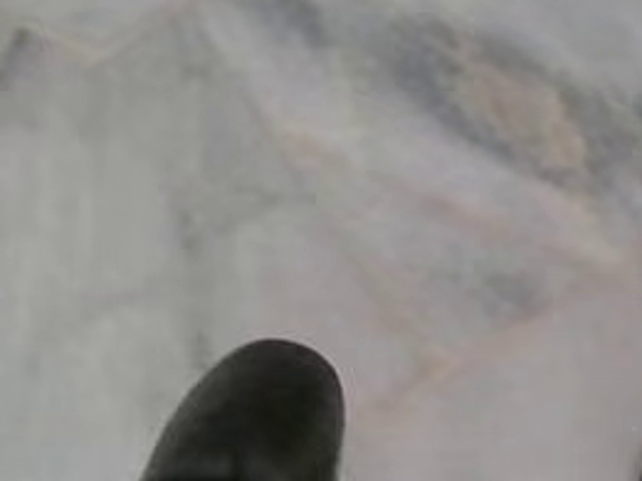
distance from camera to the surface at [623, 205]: 632 millimetres
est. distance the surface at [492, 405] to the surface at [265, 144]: 232 millimetres
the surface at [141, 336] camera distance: 696 millimetres
